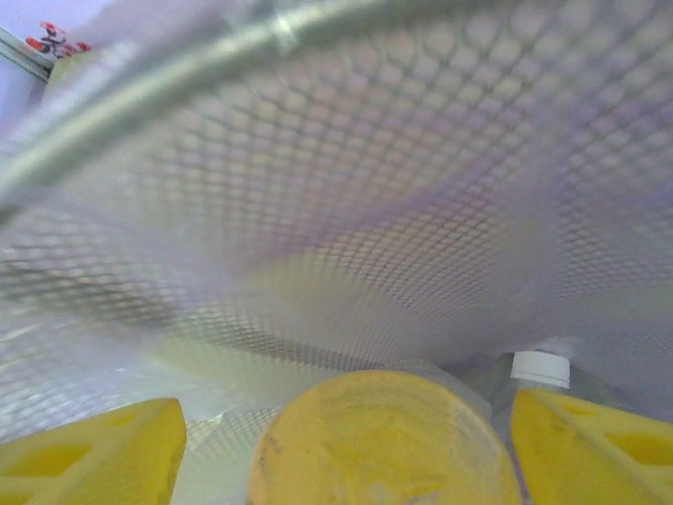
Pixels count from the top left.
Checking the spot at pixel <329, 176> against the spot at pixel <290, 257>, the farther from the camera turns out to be the spot at pixel <290, 257>.
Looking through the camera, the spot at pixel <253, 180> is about 66 millimetres away.
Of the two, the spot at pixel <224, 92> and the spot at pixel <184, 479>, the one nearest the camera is the spot at pixel <224, 92>.
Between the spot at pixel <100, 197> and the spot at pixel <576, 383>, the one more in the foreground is the spot at pixel <100, 197>.
